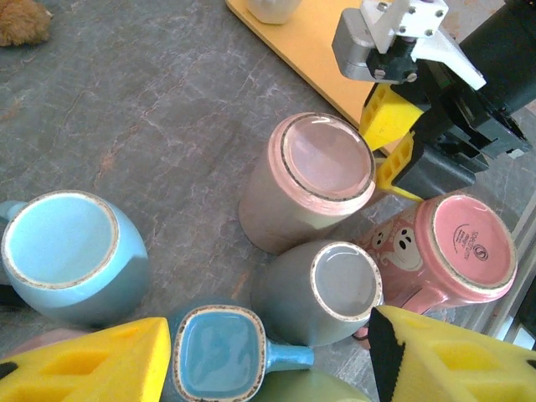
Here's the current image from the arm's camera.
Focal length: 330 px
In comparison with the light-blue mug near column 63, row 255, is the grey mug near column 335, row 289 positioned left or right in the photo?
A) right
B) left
A) right
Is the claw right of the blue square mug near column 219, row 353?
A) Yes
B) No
A) Yes
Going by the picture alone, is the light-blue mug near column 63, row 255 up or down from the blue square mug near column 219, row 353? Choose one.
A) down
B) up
B) up
